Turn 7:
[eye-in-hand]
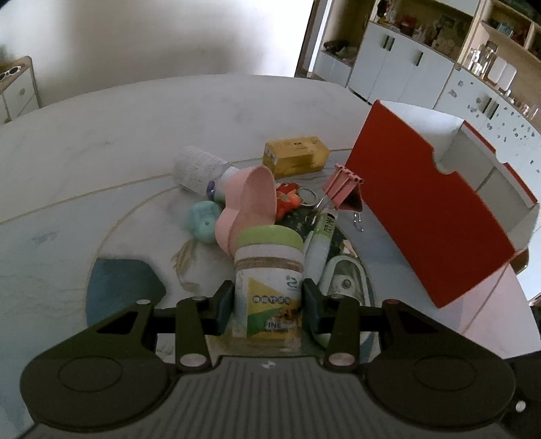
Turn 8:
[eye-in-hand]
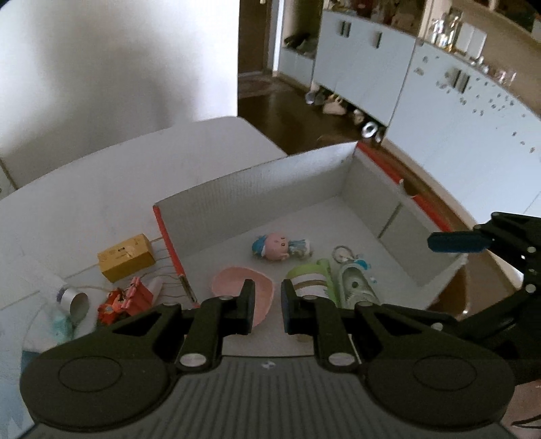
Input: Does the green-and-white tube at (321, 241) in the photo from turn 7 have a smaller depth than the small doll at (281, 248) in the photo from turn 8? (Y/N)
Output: Y.
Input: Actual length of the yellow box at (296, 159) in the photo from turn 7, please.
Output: 7.4 centimeters.
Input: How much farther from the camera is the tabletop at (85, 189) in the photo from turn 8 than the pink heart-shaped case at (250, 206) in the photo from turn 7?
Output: 17.2 centimeters.
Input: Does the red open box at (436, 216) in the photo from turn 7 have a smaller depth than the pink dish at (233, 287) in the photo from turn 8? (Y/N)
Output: Y.
